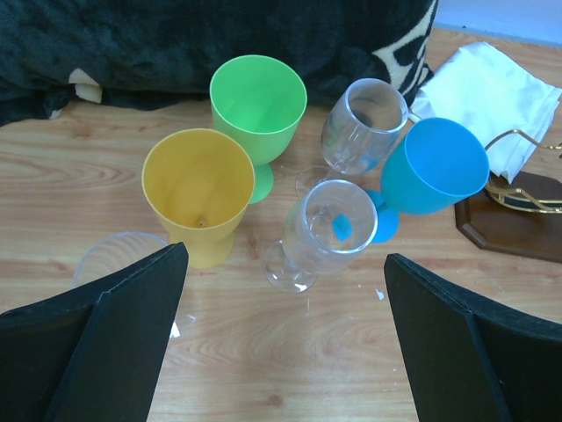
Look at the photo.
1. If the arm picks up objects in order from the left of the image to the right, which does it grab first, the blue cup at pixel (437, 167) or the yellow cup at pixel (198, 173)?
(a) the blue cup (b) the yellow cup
b
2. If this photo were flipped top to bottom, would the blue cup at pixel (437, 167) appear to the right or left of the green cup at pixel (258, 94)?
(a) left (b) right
b
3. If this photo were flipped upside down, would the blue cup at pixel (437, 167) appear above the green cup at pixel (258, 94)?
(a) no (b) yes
b
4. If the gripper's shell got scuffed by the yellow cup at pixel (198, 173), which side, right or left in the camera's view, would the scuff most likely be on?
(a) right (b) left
b
